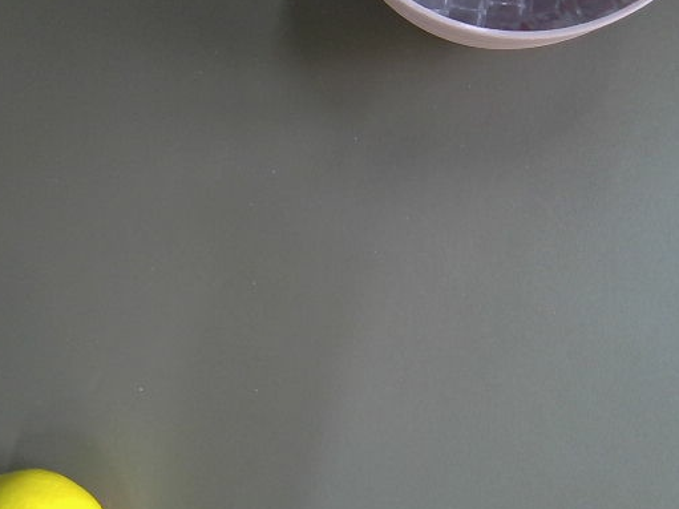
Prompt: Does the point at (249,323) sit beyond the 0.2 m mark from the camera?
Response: yep

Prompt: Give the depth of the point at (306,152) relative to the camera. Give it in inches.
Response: 14.8 in, roughly.

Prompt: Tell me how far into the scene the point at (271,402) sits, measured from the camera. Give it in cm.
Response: 38.1 cm or so.

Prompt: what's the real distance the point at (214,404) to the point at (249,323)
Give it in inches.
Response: approx 2.1 in

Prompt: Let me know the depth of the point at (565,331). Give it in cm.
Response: 37.0 cm from the camera.

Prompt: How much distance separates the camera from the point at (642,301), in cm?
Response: Roughly 36.8 cm from the viewpoint.

